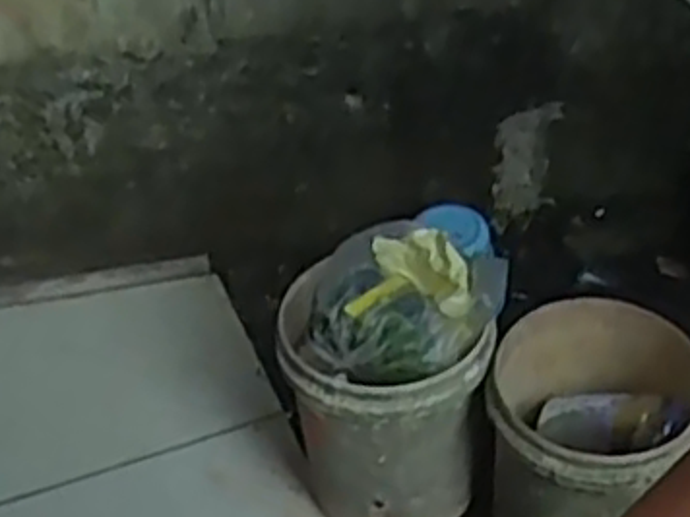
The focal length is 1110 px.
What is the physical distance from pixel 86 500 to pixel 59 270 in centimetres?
57.7

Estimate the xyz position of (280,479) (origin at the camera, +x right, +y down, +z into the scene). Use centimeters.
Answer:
(-10.9, 37.7, 190.6)

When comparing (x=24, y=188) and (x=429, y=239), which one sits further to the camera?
(x=24, y=188)

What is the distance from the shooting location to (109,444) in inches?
92.20

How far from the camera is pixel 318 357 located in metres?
1.591

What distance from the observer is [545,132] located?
243.7 centimetres

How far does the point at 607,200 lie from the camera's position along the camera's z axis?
100.49 inches

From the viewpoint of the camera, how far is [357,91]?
2242 mm

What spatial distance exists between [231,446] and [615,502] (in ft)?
2.341

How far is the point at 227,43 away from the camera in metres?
2.104

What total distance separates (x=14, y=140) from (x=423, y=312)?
3.131 ft

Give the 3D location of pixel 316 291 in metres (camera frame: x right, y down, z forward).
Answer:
(-0.038, 0.046, 1.568)

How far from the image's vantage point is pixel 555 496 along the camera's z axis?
1.653 metres

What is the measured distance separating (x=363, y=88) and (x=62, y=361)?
2.726 ft

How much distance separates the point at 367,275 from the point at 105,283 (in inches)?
36.58

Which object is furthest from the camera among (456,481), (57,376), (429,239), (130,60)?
(57,376)

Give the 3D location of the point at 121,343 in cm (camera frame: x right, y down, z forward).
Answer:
(-45.7, 17.7, 235.4)

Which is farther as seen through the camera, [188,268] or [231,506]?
[188,268]

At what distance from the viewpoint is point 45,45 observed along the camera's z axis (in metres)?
2.016

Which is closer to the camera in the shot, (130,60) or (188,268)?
(130,60)

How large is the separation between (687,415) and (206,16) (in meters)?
1.105

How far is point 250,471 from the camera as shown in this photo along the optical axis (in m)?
1.934

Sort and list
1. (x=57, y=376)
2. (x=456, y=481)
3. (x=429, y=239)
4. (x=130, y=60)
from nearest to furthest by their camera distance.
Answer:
(x=429, y=239) < (x=456, y=481) < (x=130, y=60) < (x=57, y=376)
